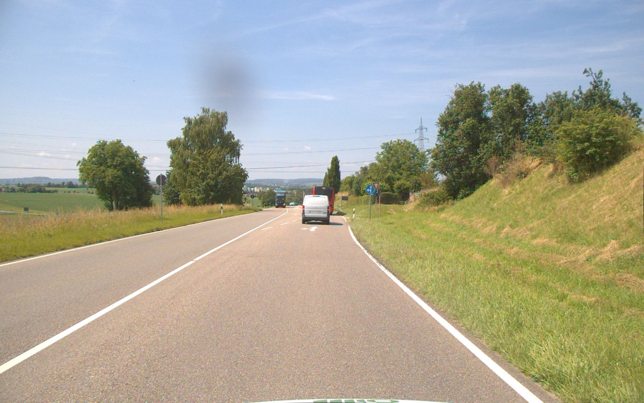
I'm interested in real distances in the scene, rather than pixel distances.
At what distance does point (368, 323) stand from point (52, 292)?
5316 mm

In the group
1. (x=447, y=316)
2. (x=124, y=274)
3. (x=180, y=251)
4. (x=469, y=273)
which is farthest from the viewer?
(x=180, y=251)

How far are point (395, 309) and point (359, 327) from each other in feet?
4.28

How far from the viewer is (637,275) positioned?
32.3 feet

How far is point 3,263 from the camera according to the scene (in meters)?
12.4

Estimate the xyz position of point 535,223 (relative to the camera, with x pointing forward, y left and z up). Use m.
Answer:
(16.69, -6.42, -0.75)

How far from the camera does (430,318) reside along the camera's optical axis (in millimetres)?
7192

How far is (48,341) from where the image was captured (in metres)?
5.77

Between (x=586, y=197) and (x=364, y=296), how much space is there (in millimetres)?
10224

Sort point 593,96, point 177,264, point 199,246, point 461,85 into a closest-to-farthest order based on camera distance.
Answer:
point 177,264 < point 199,246 < point 593,96 < point 461,85

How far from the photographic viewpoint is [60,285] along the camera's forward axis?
9.36 metres

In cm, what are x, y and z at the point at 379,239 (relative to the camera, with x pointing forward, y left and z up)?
(1979, -192, -144)

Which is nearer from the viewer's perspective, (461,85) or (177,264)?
(177,264)

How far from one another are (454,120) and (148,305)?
1891 inches

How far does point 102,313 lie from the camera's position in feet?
23.8

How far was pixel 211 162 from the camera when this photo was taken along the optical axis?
242ft

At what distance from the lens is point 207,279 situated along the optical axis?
1054 cm

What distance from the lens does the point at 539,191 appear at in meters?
20.6

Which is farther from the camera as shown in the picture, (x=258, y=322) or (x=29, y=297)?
(x=29, y=297)

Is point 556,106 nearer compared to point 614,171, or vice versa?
point 614,171

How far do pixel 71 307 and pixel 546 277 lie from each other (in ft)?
28.7

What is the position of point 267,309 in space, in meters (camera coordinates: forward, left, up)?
(7.62, 0.84, -1.49)

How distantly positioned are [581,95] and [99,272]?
157 feet
